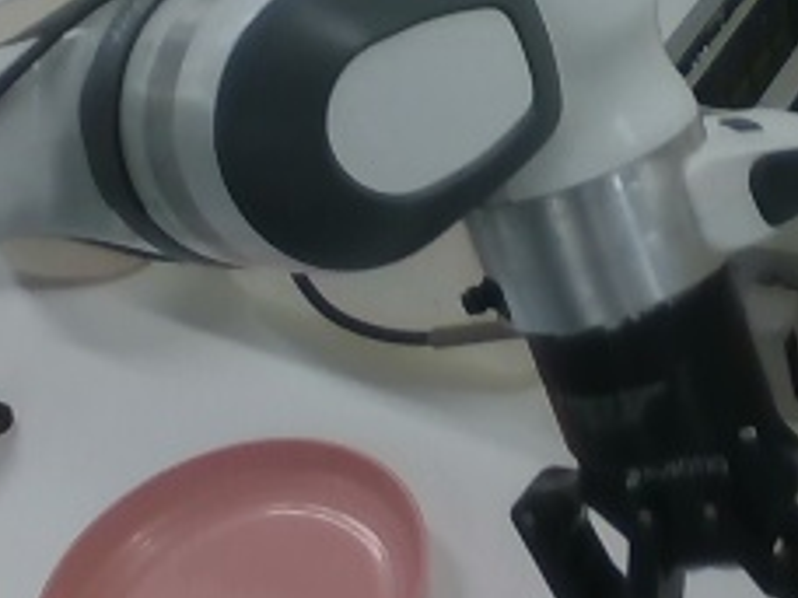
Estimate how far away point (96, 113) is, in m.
0.663
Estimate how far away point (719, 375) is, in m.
0.696
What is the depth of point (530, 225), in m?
0.675
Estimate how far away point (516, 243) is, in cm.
68.0
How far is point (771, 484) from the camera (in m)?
0.709
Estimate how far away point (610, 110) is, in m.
0.670
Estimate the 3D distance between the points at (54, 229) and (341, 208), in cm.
13.4
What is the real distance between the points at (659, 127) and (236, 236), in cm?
14.4
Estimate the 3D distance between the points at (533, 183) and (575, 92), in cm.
3.2
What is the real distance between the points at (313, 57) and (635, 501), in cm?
22.7
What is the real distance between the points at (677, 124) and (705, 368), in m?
0.081
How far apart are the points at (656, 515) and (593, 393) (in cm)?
6.0
